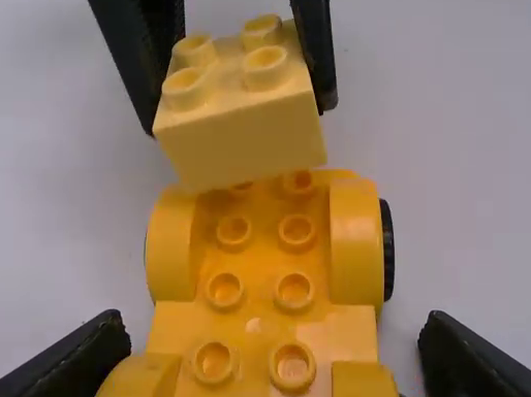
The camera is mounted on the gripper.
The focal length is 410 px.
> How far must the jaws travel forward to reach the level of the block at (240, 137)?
0.8 centimeters
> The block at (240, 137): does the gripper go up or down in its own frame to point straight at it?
up
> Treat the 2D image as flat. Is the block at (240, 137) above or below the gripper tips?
above
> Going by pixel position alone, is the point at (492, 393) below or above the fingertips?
below
